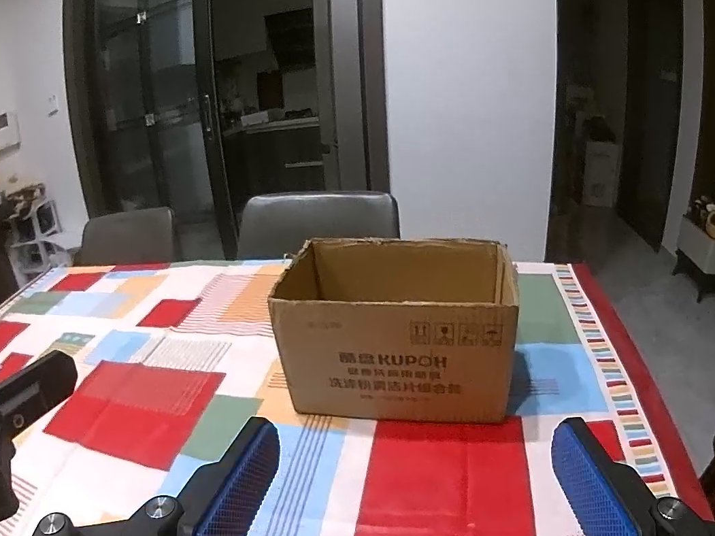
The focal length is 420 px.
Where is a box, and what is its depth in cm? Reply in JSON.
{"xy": [384, 328], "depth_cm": 37.3}
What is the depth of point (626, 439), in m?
0.394
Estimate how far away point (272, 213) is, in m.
0.871
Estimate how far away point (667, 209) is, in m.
2.424
